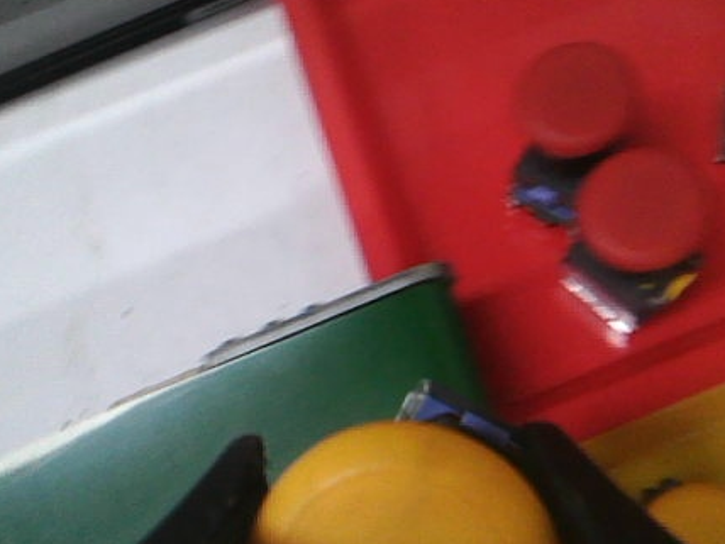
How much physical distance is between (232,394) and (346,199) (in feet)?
0.303

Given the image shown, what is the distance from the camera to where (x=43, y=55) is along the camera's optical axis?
1.268 ft

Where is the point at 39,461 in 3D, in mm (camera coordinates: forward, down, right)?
(263, 59, -100)

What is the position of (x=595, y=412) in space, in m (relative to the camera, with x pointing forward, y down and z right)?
(0.275, 0.046, 0.077)

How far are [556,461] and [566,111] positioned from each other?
0.601 feet

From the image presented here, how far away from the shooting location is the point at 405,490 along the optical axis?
87 mm

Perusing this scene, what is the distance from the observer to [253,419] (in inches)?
10.02

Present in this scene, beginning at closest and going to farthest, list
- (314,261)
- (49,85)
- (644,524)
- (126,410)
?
(644,524)
(126,410)
(314,261)
(49,85)

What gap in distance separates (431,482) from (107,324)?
0.938ft

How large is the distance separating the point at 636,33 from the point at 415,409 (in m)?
0.276

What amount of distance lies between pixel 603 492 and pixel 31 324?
0.312 meters

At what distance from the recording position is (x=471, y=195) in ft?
1.106

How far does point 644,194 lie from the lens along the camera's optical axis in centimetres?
24.7

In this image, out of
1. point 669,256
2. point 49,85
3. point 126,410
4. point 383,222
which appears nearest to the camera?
point 669,256

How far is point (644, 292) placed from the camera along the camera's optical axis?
27.5cm

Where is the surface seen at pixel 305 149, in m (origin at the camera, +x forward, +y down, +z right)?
(0.359, -0.052, -0.024)

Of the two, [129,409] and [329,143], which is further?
[329,143]

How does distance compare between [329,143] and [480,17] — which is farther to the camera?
[480,17]

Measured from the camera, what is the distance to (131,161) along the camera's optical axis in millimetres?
372

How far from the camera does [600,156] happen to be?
11.29 inches

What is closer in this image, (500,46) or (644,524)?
(644,524)

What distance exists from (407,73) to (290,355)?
0.156m

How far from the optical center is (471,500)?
0.087m
